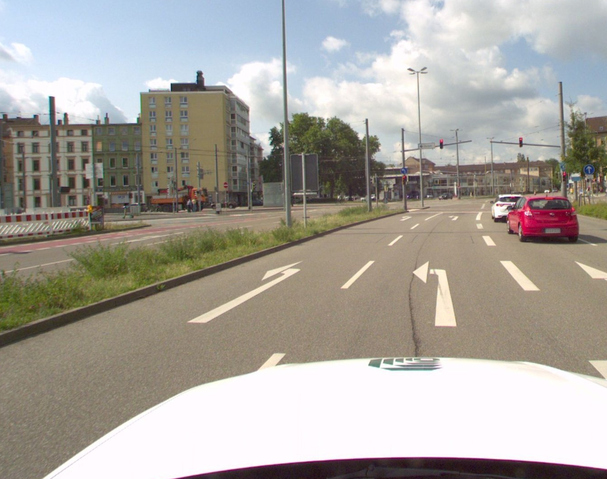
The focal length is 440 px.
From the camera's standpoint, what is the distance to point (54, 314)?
242 inches

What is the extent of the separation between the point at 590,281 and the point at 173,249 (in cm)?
926

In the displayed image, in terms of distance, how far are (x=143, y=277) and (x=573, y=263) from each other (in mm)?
8392

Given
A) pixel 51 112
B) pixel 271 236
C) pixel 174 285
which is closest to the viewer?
pixel 174 285

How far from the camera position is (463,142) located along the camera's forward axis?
35.6 metres

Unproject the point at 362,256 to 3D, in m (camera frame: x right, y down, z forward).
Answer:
(1.52, 0.41, 10.83)

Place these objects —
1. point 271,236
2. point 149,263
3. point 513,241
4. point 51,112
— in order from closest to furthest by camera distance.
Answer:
point 149,263 → point 513,241 → point 271,236 → point 51,112

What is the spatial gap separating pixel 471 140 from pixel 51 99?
29194mm

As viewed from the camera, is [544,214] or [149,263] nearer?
[149,263]

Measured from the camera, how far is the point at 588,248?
1039 centimetres

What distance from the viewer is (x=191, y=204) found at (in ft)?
215

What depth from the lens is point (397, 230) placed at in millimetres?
17629

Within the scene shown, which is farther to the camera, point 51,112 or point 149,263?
point 51,112

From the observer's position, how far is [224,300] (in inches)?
270

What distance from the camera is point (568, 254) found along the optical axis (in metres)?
9.65

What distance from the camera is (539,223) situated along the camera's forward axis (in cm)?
1179

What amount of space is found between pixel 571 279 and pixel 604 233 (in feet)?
29.2

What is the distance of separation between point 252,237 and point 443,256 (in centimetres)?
635

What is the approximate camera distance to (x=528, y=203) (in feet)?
40.0

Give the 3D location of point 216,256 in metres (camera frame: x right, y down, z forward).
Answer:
(-1.79, 0.33, 10.40)

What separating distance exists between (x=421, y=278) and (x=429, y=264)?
158cm

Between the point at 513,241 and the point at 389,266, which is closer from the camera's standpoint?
the point at 389,266

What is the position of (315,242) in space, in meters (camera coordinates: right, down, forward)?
(0.48, 0.09, 14.15)
